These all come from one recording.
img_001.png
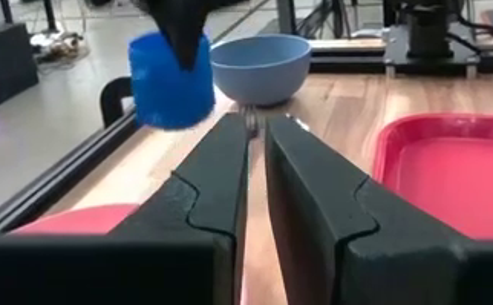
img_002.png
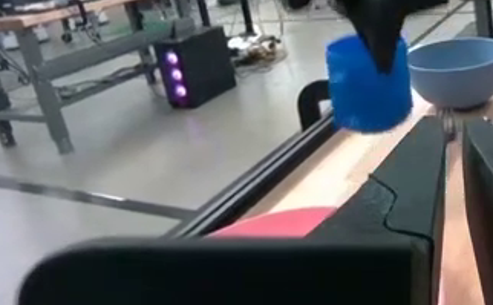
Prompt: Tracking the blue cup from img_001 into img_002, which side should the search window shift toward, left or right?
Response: Right.

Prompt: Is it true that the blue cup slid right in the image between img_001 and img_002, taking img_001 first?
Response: Yes.

